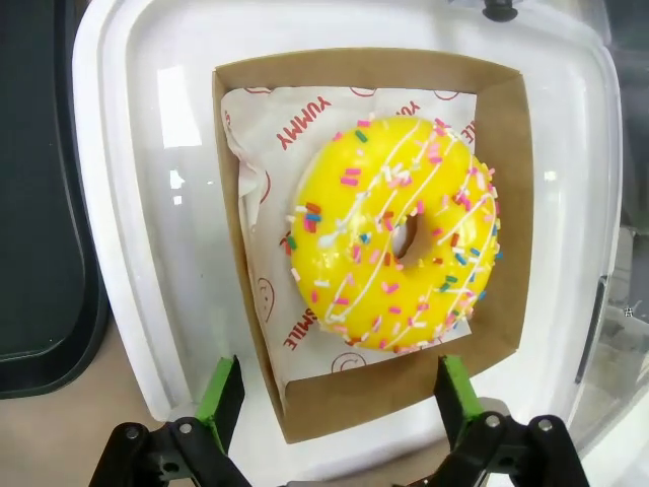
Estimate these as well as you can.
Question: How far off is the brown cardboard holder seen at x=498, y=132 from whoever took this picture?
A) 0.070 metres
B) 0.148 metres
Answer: B) 0.148 metres

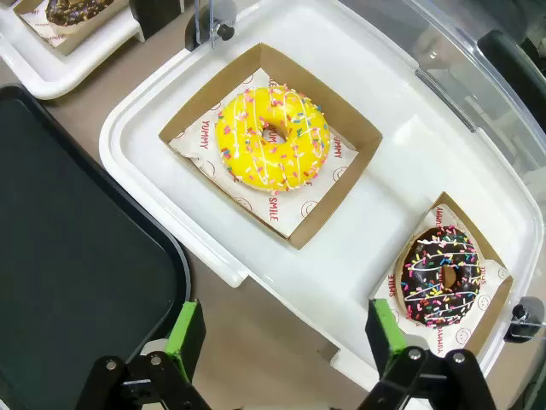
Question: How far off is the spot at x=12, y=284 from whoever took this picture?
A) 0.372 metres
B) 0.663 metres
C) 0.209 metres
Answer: C) 0.209 metres

